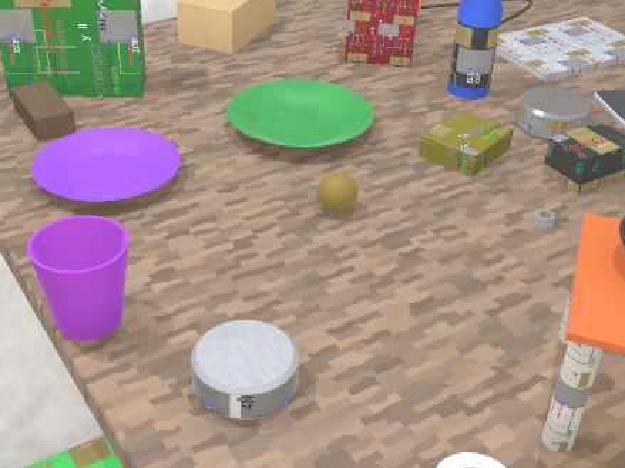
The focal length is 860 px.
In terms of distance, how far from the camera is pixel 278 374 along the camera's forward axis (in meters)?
0.652

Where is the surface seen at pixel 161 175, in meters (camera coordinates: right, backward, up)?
(-0.164, -0.925, 0.063)

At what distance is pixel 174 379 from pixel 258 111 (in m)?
0.466

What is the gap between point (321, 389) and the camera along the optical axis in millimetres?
691

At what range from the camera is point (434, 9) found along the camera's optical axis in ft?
4.612

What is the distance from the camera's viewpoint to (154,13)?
1315 millimetres

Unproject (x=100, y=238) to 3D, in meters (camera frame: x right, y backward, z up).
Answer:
(-0.185, -0.741, -0.004)

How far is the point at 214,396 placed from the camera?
2.127 feet

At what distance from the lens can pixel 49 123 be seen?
0.998 m

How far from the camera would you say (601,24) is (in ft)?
4.407

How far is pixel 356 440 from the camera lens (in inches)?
25.52

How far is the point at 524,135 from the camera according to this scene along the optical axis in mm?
1059

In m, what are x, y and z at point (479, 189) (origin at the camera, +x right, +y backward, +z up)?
(0.183, -0.952, 0.048)
